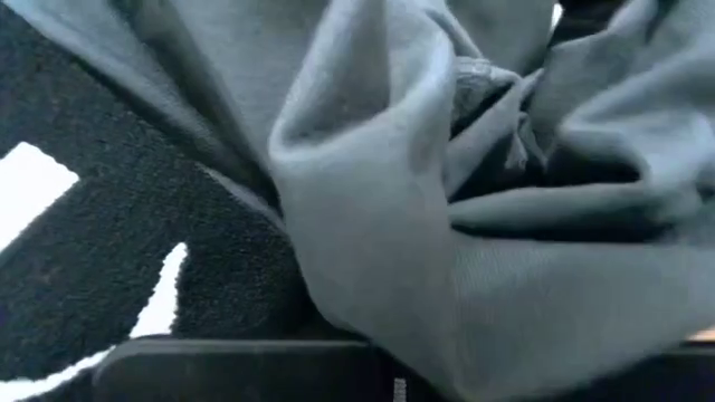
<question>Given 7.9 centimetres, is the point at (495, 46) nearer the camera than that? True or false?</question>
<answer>false</answer>
